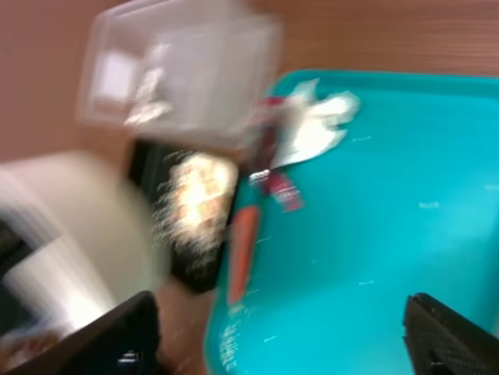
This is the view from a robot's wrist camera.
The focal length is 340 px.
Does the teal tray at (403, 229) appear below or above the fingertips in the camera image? above
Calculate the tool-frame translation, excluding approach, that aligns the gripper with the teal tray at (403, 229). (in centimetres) right 11.7 cm, down 10.3 cm
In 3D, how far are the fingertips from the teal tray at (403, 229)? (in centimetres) about 26.2 cm
